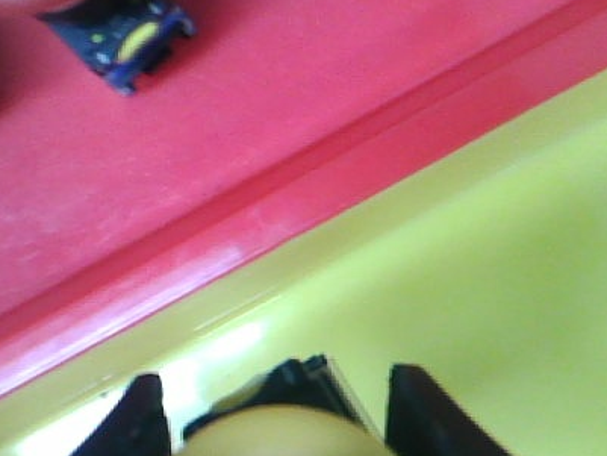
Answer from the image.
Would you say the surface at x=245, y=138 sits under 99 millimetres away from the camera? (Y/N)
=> N.
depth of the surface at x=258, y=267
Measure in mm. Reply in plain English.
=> The camera is separated from the surface at x=258, y=267 by 200 millimetres.
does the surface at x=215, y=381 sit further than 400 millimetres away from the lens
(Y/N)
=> N.
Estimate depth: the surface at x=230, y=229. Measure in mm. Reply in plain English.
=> Looking through the camera, the surface at x=230, y=229 is about 193 millimetres away.
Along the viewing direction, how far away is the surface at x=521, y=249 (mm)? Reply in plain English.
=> Relative to the camera, the surface at x=521, y=249 sits at a depth of 220 millimetres.
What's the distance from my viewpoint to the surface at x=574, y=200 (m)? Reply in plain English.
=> In camera coordinates, the surface at x=574, y=200 has a depth of 0.220 metres.
